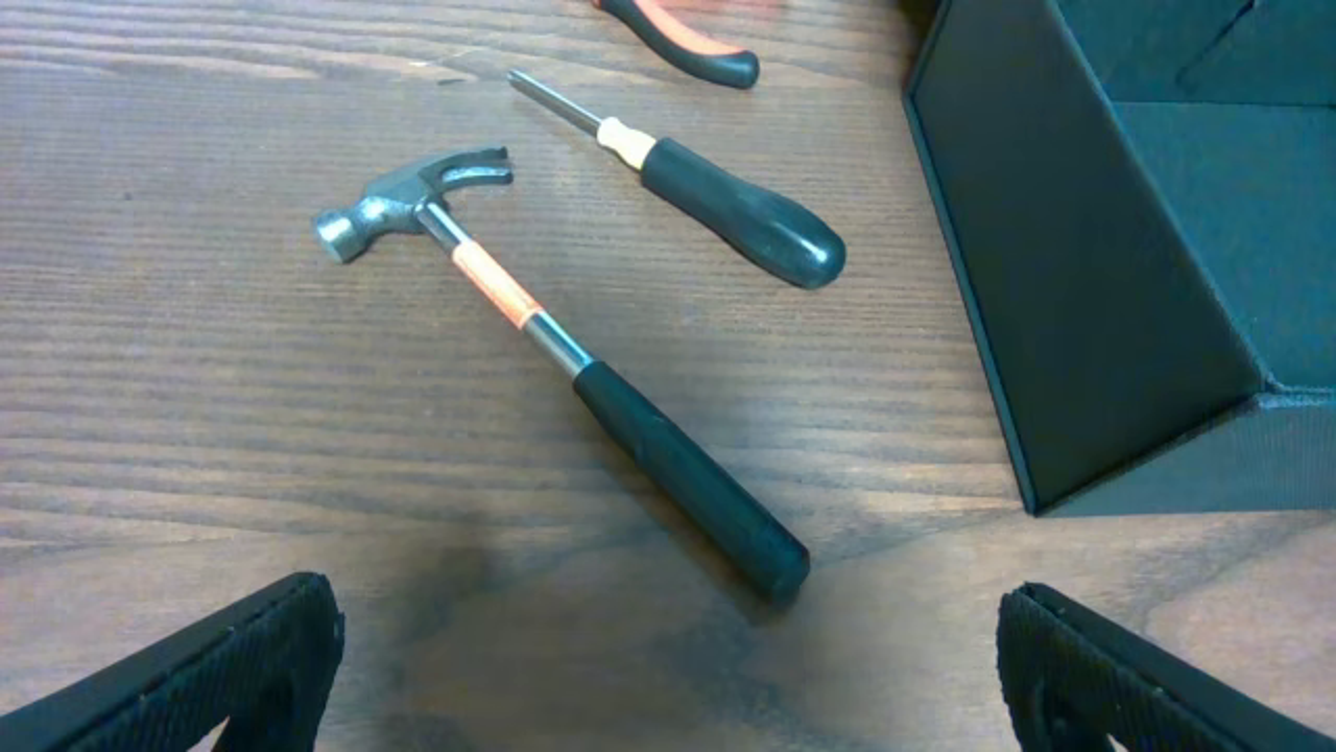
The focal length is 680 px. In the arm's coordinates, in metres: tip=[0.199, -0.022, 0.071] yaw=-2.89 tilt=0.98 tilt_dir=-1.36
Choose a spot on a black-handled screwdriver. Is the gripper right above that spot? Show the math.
Black-handled screwdriver: pixel (767, 226)
Spot straight below the gripper: (644, 680)
Offset right in the picture ≈ 0.034 m
Offset up in the picture ≈ 0.134 m
Picture right, in the arm's axes = (cos(yaw), sin(yaw)) = (cos(-2.89), sin(-2.89)) = (-0.969, -0.249)
Picture up, in the arm's axes = (-sin(yaw), cos(yaw)) = (0.249, -0.969)
Move = offset right × picture right + offset up × picture up = 0.034 × (-0.969, -0.249) + 0.134 × (0.249, -0.969) = (0.000, -0.138) m
New position = tip + move = (0.199, -0.022) + (0.000, -0.138) = (0.199, -0.160) m
Distance to move = √(0.000² + (-0.138)²) = 0.138 m
Lined up (within 0.02 m)? 0.138 ≥ 0.02, so no
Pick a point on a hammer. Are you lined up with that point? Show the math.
Hammer: pixel (401, 207)
Spot straight below the gripper: (644, 680)
Offset right in the picture ≈ -0.083 m
Offset up in the picture ≈ 0.136 m
Picture right, in the arm's axes = (cos(yaw), sin(yaw)) = (cos(-2.89), sin(-2.89)) = (-0.969, -0.249)
Picture up, in the arm's axes = (-sin(yaw), cos(yaw)) = (0.249, -0.969)
Move = offset right × picture right + offset up × picture up = -0.083 × (-0.969, -0.249) + 0.136 × (0.249, -0.969) = (0.114, -0.111) m
New position = tip + move = (0.199, -0.022) + (0.114, -0.111) = (0.313, -0.133) m
Distance to move = √(0.114² + (-0.111)²) = 0.159 m
Lined up (within 0.02 m)? 0.159 ≥ 0.02, so no
